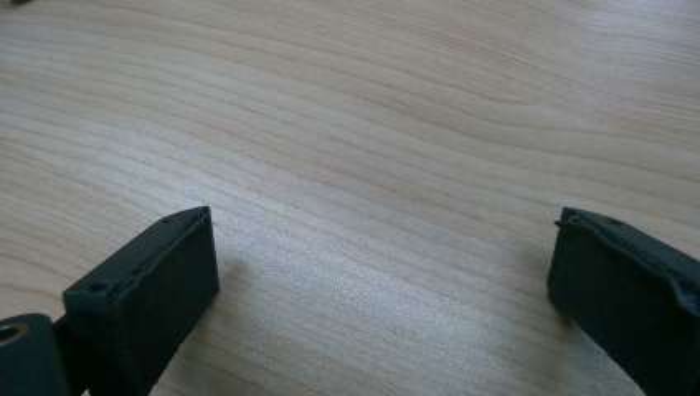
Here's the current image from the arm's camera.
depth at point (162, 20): 14.7 centimetres.
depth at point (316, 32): 14.3 centimetres.
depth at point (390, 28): 14.3 centimetres.
